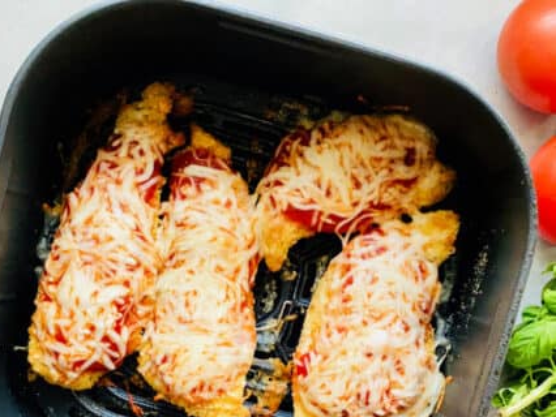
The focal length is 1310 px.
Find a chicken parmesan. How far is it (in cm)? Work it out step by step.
Position in the image: (106, 253)
Edge pixels: (64, 386), (158, 84)
Apparent span = √((158 - 64)² + (386 - 84)²) = 316 px
Physical span ≈ 15.1 cm
Distance = focal length × physical span / apparent span = 1310 × 15.1 / 316 = 62.6 cm
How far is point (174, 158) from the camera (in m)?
0.647
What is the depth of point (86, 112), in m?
0.647
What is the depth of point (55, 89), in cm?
61.1
